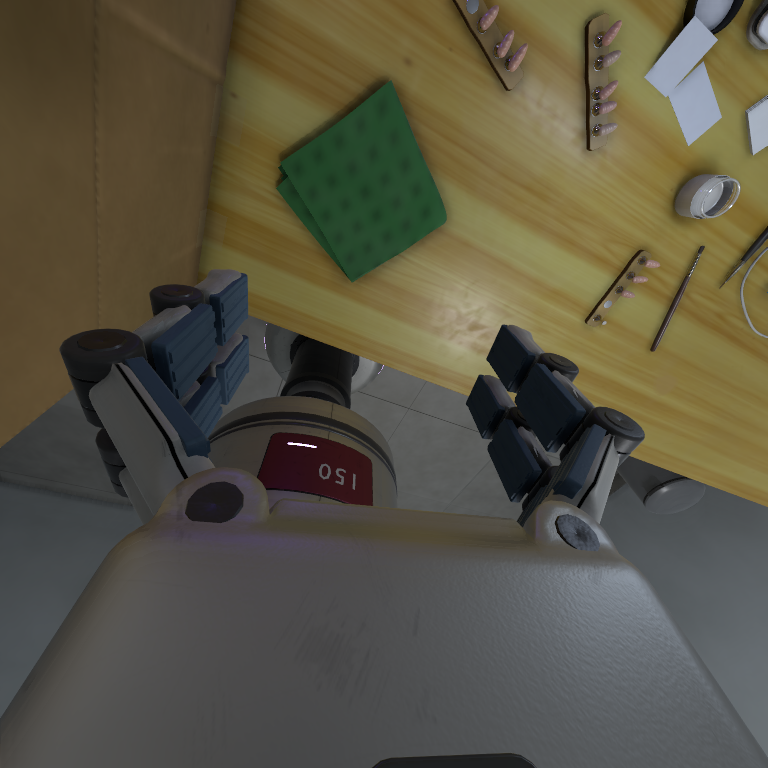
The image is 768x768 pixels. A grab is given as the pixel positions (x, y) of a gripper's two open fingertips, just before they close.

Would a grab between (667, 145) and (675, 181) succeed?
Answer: No

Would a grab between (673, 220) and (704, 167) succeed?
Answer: Yes

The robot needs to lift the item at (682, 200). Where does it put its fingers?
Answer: [[668, 218], [706, 167]]

